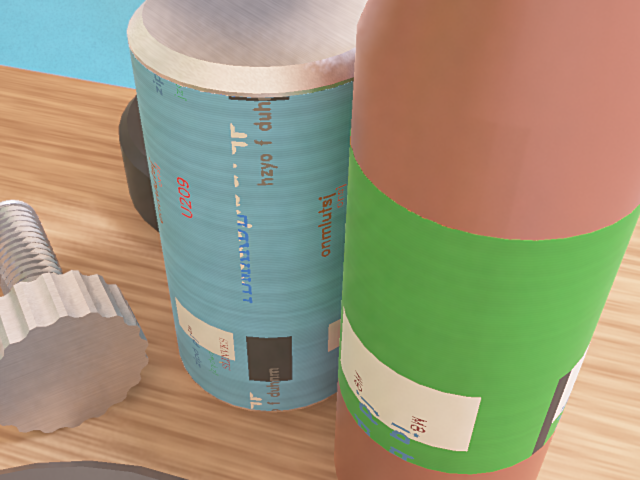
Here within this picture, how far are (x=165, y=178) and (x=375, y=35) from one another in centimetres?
7.9

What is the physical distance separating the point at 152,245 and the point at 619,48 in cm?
21.9

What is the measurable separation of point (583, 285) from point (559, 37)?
0.05m

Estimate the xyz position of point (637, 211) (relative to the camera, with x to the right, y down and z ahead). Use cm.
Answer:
(5.9, -0.5, 14.0)

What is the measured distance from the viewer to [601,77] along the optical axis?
0.11m

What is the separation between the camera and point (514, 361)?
153 millimetres

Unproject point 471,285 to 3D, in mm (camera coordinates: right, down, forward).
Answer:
(28, 8, 139)

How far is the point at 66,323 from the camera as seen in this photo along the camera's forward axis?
0.21m

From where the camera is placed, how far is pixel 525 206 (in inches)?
4.94

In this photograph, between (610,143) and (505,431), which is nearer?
(610,143)

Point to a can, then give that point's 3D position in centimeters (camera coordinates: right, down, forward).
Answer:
(251, 186), at (-1.6, -1.3, 17.6)

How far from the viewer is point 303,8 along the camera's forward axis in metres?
0.18

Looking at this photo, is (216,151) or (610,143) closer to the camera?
(610,143)

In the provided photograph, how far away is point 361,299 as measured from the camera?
0.16m

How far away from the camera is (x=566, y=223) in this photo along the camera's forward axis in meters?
0.13

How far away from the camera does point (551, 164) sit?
0.392ft

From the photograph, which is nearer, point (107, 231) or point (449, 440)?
point (449, 440)

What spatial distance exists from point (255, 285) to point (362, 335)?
40 mm
